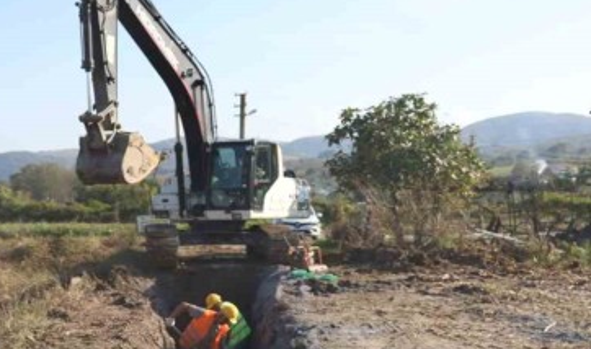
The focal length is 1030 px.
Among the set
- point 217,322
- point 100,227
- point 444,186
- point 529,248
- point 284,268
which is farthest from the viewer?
point 100,227

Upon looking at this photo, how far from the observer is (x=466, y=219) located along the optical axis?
20335 millimetres

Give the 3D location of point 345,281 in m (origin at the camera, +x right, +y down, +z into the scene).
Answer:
(0.77, 1.66, 16.04)

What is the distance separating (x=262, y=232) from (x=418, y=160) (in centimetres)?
885

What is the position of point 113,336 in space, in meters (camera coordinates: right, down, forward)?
(-1.85, 1.65, 10.36)

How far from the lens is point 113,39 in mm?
13775

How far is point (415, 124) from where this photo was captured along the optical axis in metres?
25.7

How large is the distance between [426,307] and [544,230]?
1194 cm

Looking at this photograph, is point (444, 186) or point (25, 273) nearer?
point (25, 273)

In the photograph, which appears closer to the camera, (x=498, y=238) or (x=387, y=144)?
(x=498, y=238)

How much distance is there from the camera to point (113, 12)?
1404 centimetres

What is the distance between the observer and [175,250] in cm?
1633

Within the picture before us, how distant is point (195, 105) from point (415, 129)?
985 centimetres

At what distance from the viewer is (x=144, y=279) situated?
616 inches

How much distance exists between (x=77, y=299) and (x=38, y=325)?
7.90ft

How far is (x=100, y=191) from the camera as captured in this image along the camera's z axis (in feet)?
139

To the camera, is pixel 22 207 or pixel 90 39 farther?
pixel 22 207

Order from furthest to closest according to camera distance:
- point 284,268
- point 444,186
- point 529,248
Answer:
1. point 444,186
2. point 529,248
3. point 284,268

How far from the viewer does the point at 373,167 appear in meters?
25.6

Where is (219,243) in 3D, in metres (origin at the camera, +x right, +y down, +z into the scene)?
(-1.28, 1.17, 17.31)

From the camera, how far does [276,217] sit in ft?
56.5

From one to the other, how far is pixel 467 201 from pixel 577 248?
3658 millimetres

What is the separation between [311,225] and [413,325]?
5.95m
